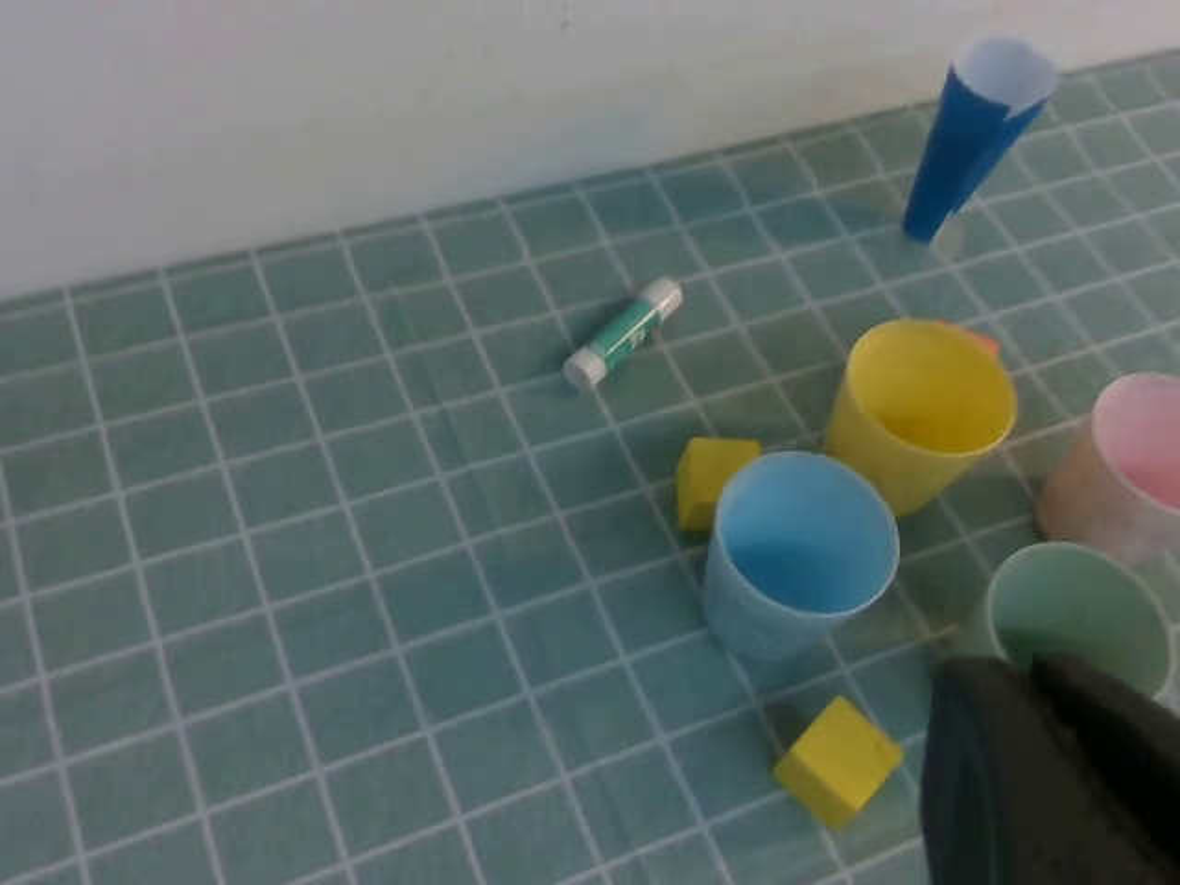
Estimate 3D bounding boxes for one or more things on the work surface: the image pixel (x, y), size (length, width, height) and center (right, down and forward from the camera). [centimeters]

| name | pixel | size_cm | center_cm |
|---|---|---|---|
| yellow cube | [843, 758] | [3.8, 3.6, 3.7] | [10.3, 14.0, 48.1] |
| blue cup | [801, 544] | [7.5, 7.4, 8.3] | [8.6, 5.9, 50.4] |

